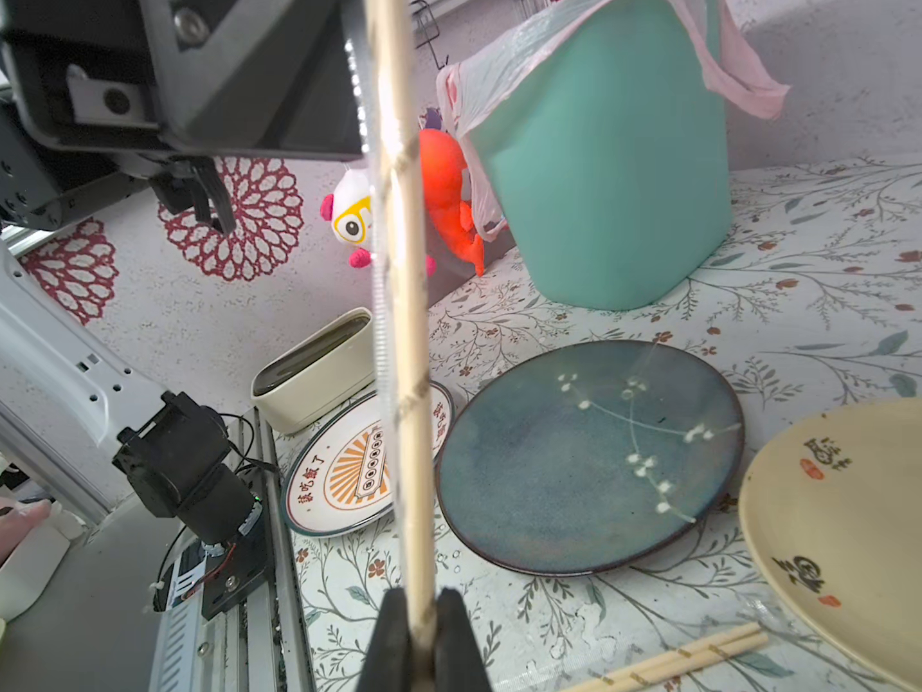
<question>From the wrist camera view, is the dark teal plate at (593, 449) on the gripper's left side?
Options: Yes | No</question>
<answer>No</answer>
<question>Fingertips: closer than 50 centimeters to the beige plate at (894, 509)?
Options: No | Yes</question>
<answer>Yes</answer>
<question>Along the gripper's pointing direction, how far is the fingertip plane from the dark teal plate at (593, 449)?
Options: 12.1 centimeters | 20.2 centimeters | 7.2 centimeters</question>
<answer>20.2 centimeters</answer>
